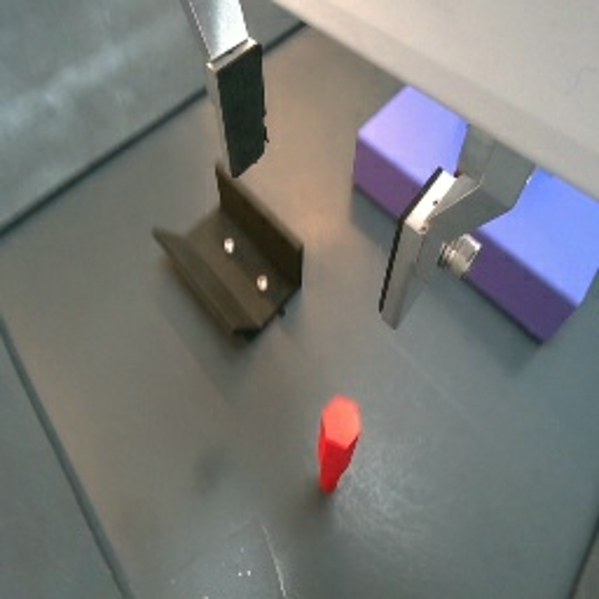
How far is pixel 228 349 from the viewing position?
0.335m

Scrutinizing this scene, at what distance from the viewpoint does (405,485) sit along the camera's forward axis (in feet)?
0.934

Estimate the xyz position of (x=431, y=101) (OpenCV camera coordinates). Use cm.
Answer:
(15.4, -16.4, 40.1)

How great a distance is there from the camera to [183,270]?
32.9cm

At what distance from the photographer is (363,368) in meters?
0.326

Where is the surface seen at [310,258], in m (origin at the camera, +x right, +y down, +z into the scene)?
(0.018, -0.032, 0.379)

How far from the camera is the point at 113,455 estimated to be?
29.5 centimetres

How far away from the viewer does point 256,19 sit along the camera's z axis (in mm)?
532

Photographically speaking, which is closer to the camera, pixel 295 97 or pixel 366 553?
pixel 366 553

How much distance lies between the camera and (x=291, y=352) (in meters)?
0.334

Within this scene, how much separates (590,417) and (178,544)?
13.53 inches

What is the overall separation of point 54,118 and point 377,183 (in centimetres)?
36.7

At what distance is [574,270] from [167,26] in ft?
1.630

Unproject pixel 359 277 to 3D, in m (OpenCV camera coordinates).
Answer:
(0.067, -0.017, 0.368)

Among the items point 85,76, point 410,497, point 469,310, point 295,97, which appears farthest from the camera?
point 295,97

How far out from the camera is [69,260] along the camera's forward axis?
1.245ft

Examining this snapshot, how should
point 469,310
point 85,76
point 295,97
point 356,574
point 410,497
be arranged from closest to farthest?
point 356,574, point 410,497, point 469,310, point 85,76, point 295,97

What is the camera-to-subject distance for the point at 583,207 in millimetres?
335

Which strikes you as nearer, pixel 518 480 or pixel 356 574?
pixel 356 574

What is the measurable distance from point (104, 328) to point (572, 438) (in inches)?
16.44

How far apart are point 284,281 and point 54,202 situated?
27.9cm

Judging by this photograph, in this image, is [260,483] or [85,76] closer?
[260,483]

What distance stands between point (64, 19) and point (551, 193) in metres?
0.534
